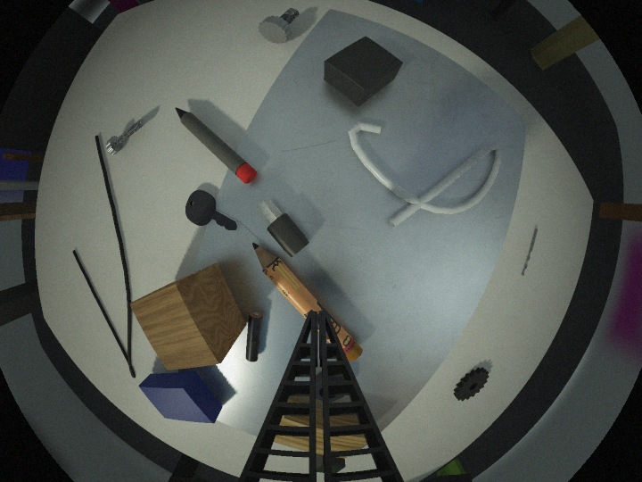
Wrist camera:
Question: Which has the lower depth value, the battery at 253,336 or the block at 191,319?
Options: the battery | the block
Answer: the block

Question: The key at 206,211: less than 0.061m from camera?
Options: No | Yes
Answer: No

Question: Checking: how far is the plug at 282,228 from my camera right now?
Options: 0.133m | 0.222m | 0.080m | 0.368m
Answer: 0.133m

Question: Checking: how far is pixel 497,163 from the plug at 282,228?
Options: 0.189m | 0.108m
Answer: 0.189m

